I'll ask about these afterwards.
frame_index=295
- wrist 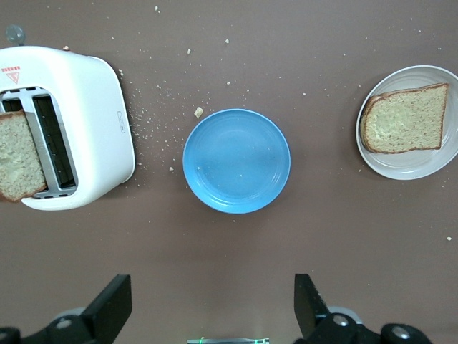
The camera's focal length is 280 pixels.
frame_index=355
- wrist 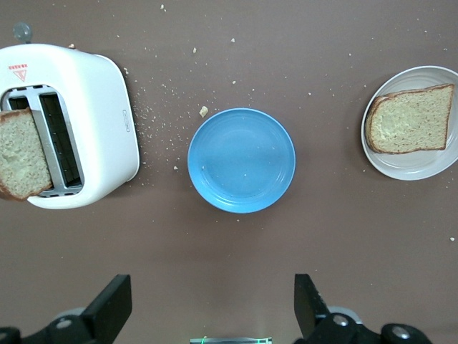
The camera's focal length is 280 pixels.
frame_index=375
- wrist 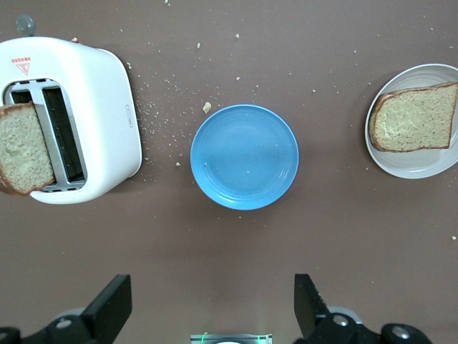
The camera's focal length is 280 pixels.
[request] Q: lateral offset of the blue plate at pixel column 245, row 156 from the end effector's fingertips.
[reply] right by 3.6 cm
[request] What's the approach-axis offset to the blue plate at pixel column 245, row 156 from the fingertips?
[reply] 36.9 cm
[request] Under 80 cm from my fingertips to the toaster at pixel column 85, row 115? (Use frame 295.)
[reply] yes
